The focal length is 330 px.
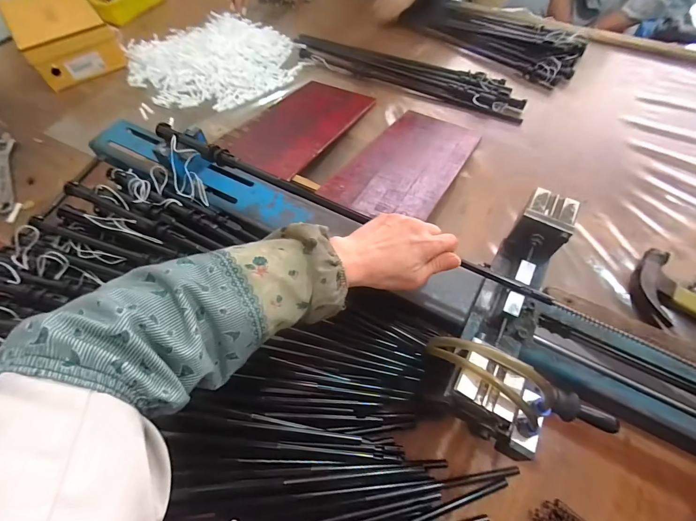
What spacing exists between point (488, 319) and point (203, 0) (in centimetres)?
137.1

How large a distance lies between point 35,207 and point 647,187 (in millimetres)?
1147

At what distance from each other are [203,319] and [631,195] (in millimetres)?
745

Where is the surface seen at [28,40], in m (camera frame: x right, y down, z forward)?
(-0.735, -0.508, 0.765)

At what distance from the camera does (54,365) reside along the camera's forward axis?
0.180 metres

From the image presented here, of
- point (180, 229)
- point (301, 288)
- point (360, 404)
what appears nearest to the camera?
point (301, 288)

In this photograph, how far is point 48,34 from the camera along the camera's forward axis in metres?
0.789

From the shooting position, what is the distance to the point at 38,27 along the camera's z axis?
2.590 feet

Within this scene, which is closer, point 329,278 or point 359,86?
point 329,278

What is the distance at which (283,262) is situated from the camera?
0.279m

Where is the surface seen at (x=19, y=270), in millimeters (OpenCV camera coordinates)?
(-418, 13, 423)

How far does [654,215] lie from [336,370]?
2.004 ft

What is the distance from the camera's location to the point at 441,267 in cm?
34.9

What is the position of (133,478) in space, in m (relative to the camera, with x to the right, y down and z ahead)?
(-0.108, 0.110, 0.167)

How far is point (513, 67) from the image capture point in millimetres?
792

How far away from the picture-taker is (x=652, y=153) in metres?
0.661

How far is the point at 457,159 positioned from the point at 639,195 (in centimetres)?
34.1

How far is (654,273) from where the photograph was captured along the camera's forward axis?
498 millimetres

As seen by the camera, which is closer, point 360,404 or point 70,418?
point 70,418

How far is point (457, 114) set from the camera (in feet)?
2.395

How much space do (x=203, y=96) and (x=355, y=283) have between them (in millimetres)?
719

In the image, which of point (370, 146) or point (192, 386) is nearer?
point (192, 386)

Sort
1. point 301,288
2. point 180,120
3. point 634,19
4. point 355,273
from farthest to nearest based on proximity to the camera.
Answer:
point 634,19
point 180,120
point 355,273
point 301,288
